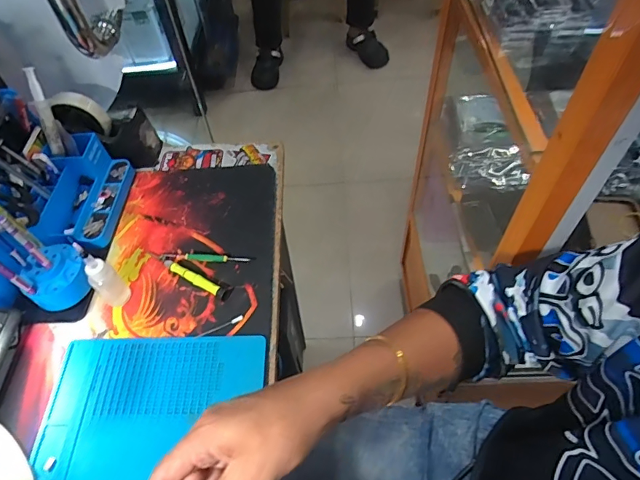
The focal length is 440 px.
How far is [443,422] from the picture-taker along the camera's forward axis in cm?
58.1

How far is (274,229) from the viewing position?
59.1 centimetres

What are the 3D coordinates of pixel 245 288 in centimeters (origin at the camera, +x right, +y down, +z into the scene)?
(-9.2, 6.0, 53.7)

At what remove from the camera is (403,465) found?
21.38 inches

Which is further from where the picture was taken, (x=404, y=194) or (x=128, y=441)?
(x=404, y=194)

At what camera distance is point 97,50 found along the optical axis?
0.591 m

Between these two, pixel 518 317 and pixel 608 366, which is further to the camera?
pixel 518 317

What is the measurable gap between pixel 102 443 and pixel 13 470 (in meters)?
0.083

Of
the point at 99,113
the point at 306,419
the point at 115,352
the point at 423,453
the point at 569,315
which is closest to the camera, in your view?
the point at 306,419

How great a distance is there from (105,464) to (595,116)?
539 millimetres

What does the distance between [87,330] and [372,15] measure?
2296 mm

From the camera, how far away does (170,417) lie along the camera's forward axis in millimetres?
446

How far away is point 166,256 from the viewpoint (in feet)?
1.846

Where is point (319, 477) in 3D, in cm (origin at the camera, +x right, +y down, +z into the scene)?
(-0.1, 30.4, 55.8)

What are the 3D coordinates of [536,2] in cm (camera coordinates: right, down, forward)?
(27.3, -30.0, 57.7)

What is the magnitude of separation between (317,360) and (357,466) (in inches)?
25.12

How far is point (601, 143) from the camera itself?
1.244 feet

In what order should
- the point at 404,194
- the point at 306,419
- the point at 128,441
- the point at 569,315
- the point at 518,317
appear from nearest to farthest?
1. the point at 306,419
2. the point at 569,315
3. the point at 518,317
4. the point at 128,441
5. the point at 404,194

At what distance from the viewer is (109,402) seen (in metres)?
0.456

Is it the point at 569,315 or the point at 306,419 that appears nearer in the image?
the point at 306,419

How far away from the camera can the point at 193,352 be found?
489 mm

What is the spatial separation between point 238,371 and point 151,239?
0.228m

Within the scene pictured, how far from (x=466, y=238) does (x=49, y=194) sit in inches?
23.67
